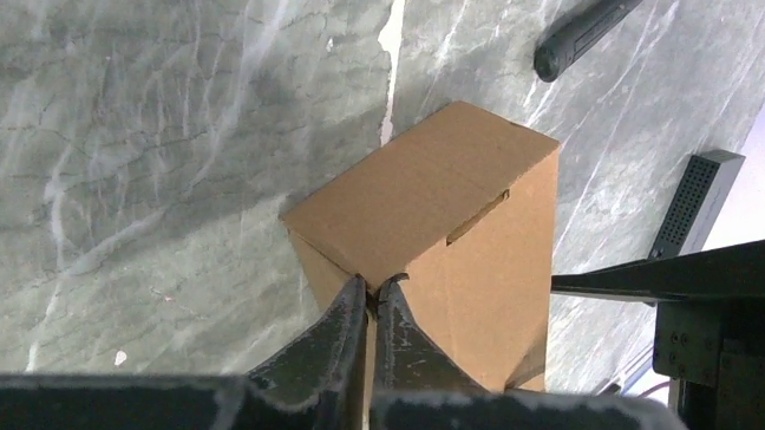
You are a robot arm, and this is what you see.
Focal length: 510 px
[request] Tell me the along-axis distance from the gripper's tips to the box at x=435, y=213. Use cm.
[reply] Only counting the approach direction, the box at x=435, y=213 is forward of the fingertip plane by 2.6 cm.
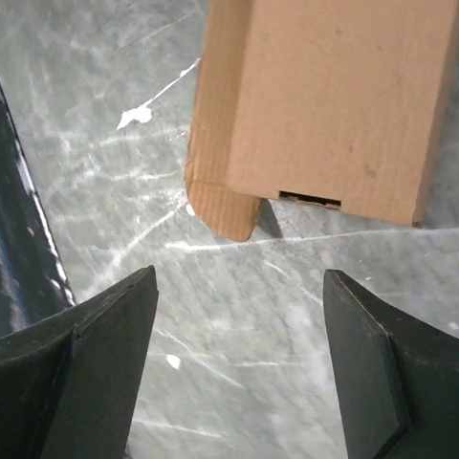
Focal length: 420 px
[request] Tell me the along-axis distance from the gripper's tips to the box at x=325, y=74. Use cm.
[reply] Only counting the approach direction, the box at x=325, y=74 is forward of the fingertip plane by 8.9 cm.
